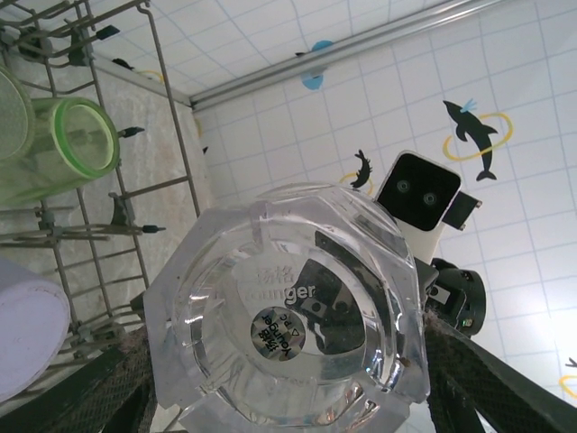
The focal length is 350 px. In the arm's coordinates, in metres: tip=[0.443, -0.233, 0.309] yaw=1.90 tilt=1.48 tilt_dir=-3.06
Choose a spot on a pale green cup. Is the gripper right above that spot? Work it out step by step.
Pale green cup: pixel (77, 144)
Where the gripper would land: (292, 339)
Error right in the picture ~ -0.011 m
Error up in the picture ~ 0.181 m
Picture right, in the arm's axes = (cos(yaw), sin(yaw)) = (cos(1.90), sin(1.90)) = (-0.323, 0.946)
Picture up, in the arm's axes = (-sin(yaw), cos(yaw)) = (-0.946, -0.323)
Move = error right * picture right + error up * picture up = -0.011 * (-0.323, 0.946) + 0.181 * (-0.946, -0.323) = (-0.168, -0.069) m
Target = tip + move = (0.443, -0.233) + (-0.168, -0.069) = (0.275, -0.302) m
Distance to move = sqrt((-0.168)**2 + (-0.069)**2) = 0.182 m
Lined up (within 0.02 m)? 0.182 >= 0.02, so no
